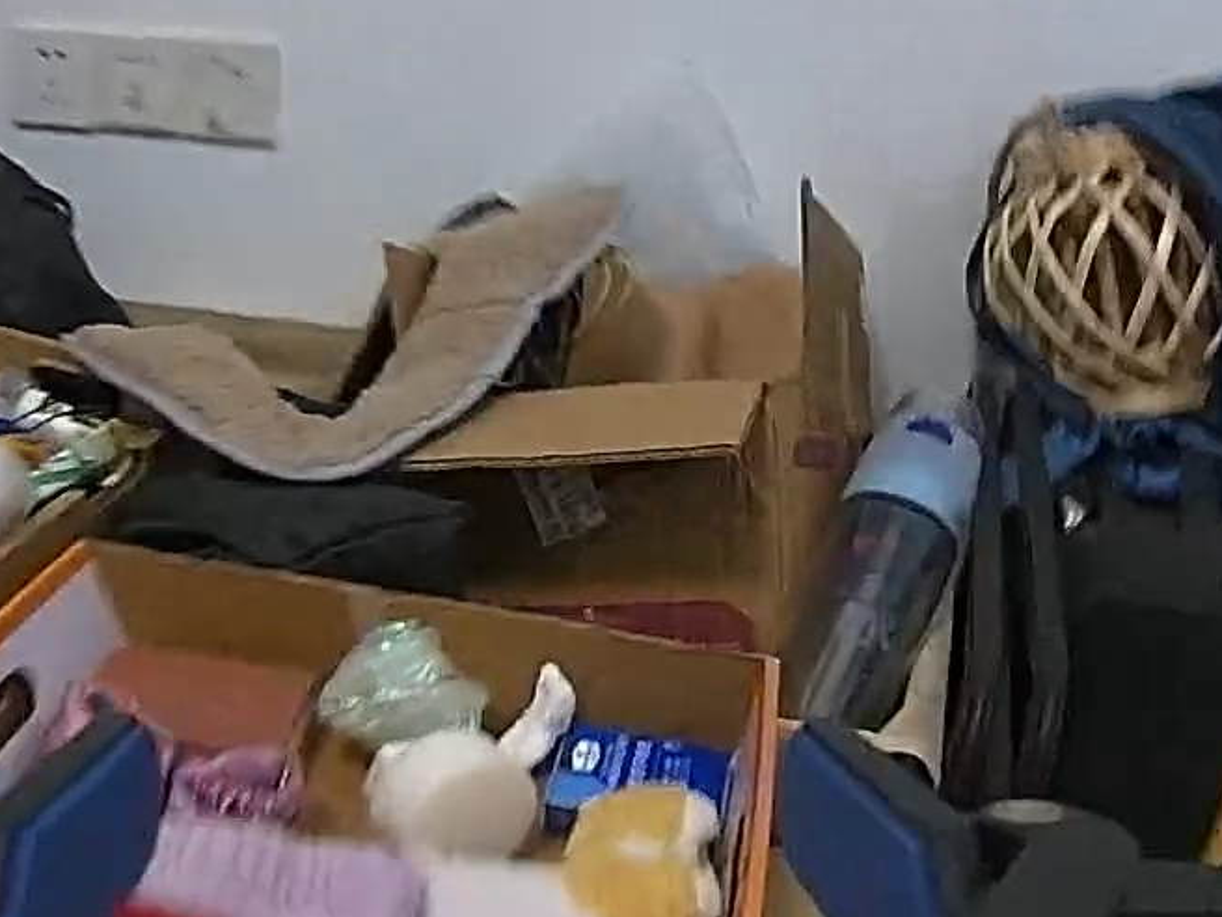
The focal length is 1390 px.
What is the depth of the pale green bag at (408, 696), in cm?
59.1
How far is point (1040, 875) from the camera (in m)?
0.085
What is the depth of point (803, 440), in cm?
74.8
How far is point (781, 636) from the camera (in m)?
0.714
